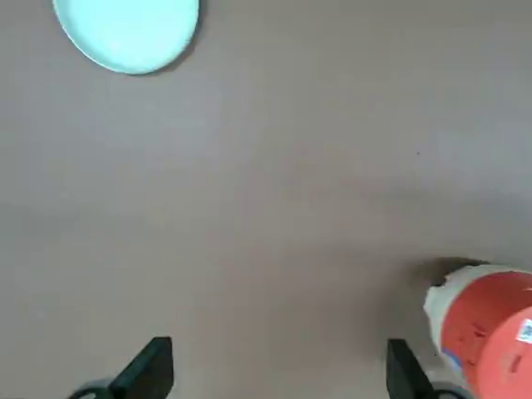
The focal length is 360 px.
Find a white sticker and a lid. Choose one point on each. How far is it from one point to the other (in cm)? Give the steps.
White sticker: pixel (529, 331), depth ≈ 40.6 cm
Lid: pixel (129, 34), depth ≈ 49.9 cm
Gap in the image plane ≈ 62.8 cm
Depth gap = 49.9 - 40.6 = 9.3 cm
Distance = √(gap in the image plane² + depth gap²) = √(62.8² + 9.3²) = 63.5 cm
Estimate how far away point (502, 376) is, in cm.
41.5
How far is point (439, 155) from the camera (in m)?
0.551
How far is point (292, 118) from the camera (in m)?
0.532
